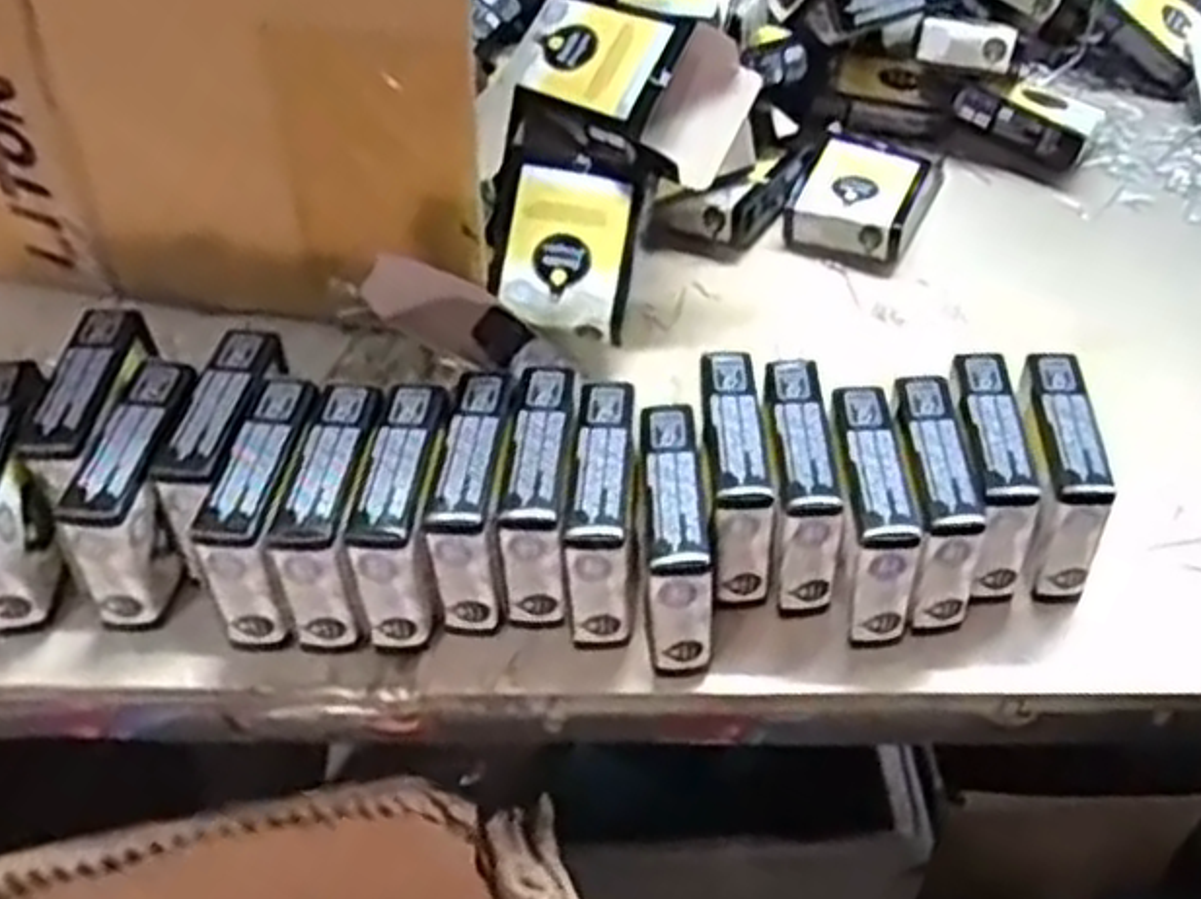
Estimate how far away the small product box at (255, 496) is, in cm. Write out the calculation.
Endpoints: (275, 375), (243, 649)
Actual size ≈ 9.0 cm
Apparent size = √((275 − 243)² + (649 − 375)²) = 276 px
Focal length ≈ 1280 px
Depth = focal length × actual size ÷ apparent size = 1280 × 9.0 ÷ 276 = 41.7 cm
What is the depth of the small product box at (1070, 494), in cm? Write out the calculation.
Endpoints: (1069, 354), (1073, 602)
Actual size ≈ 8.7 cm
Apparent size = √((1073 − 1069)² + (602 − 354)²) = 248 px
Depth = focal length × actual size ÷ apparent size = 1280 × 8.7 ÷ 248 = 44.9 cm
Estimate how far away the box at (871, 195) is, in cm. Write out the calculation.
Endpoints: (795, 187), (922, 219)
Actual size ≈ 6.1 cm
Apparent size = √((922 − 795)² + (219 − 187)²) = 131 px
Depth = focal length × actual size ÷ apparent size = 1280 × 6.1 ÷ 131 = 59.6 cm
